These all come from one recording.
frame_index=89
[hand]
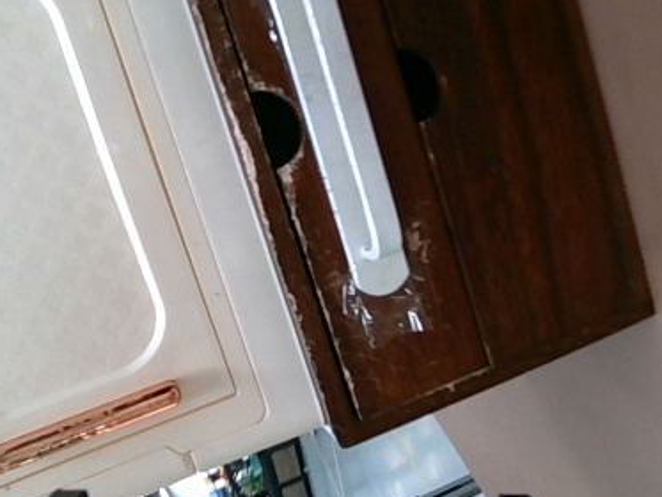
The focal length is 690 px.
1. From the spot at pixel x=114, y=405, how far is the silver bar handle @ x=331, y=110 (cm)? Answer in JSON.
{"value_cm": 18.2}
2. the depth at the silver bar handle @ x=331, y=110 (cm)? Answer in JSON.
{"value_cm": 34.0}
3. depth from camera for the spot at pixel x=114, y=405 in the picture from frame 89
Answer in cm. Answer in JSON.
{"value_cm": 34.4}
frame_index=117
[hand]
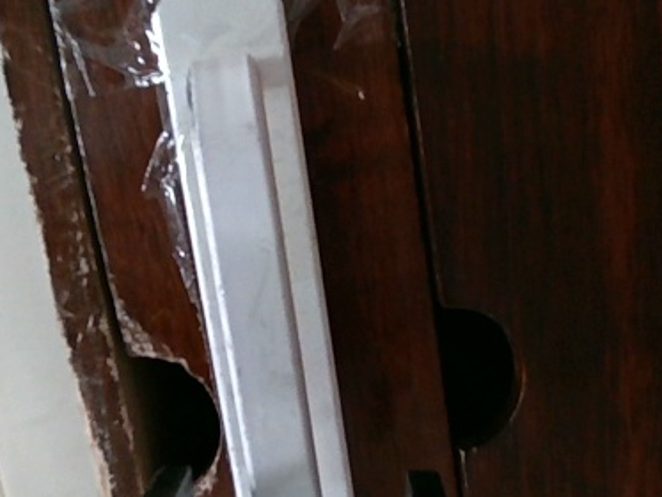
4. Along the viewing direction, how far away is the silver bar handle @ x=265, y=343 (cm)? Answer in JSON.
{"value_cm": 14.3}
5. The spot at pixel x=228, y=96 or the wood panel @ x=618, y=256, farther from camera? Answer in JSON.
{"value": "wood panel @ x=618, y=256"}
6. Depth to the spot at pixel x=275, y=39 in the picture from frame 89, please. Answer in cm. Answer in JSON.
{"value_cm": 34.2}
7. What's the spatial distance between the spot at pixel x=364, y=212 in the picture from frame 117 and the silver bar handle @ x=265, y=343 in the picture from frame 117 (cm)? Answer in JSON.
{"value_cm": 4.7}
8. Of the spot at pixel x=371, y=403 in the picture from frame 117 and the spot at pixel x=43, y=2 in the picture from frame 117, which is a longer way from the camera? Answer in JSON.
{"value": "spot at pixel x=371, y=403 in the picture from frame 117"}
